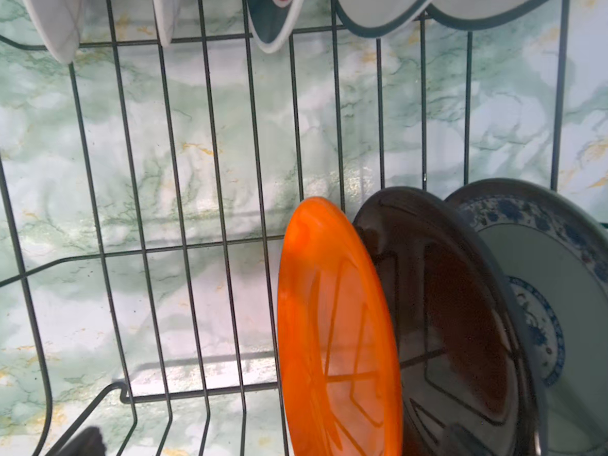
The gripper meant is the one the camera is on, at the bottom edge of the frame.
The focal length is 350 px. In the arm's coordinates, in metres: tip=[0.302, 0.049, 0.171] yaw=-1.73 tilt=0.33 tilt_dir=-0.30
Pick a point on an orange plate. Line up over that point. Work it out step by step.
Orange plate: at (317, 390)
Where the gripper would land: (254, 292)
Error right in the picture ≈ 0.031 m
Error up in the picture ≈ -0.030 m
Picture right, in the arm's axes = (cos(yaw), sin(yaw)) = (cos(-1.73), sin(-1.73)) = (-0.159, -0.987)
Picture up, in the arm's axes = (-sin(yaw), cos(yaw)) = (0.987, -0.159)
Move = error right * picture right + error up * picture up = 0.031 * (-0.159, -0.987) + (-0.030) * (0.987, -0.159) = (-0.035, -0.026) m
Target = tip + move = (0.302, 0.049) + (-0.035, -0.026) = (0.267, 0.023) m
Distance to move = sqrt((-0.035)^2 + (-0.026)^2) = 0.044 m
Lined up before the move (within 0.02 m)? 0.044 >= 0.02, so no
